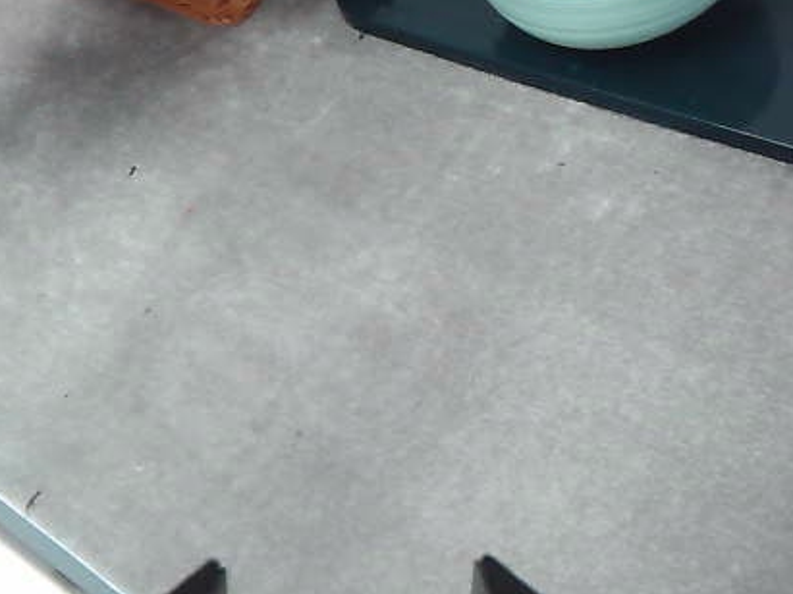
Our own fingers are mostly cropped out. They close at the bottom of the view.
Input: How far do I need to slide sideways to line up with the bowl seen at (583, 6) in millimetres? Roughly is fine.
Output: 78 right
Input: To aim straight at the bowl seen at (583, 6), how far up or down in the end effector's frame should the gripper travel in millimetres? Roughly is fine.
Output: 83 up
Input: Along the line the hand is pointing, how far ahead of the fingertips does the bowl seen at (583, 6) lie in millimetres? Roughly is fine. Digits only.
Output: 209
